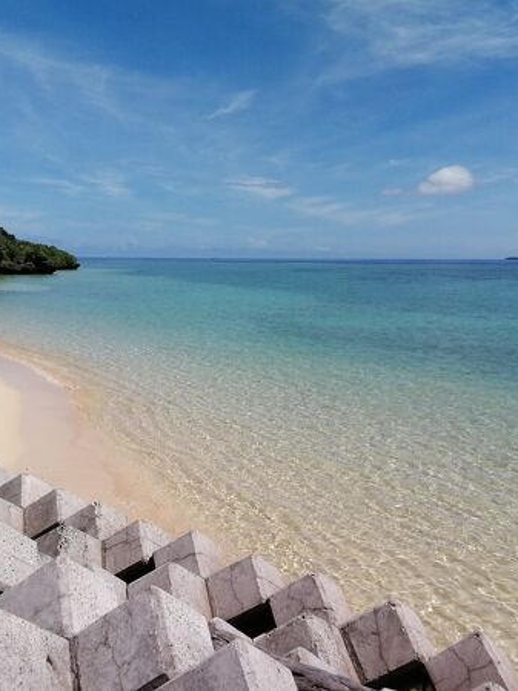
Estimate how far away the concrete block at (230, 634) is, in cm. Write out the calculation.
Edge pixels: (211, 638), (251, 638)
True span ≈ 23.5 cm
Apparent span = 251 − 211 = 40 px
Focal length ≈ 610 px
Depth = focal length × true span ÷ apparent span = 610 × 23.5 ÷ 40 = 358.4 cm
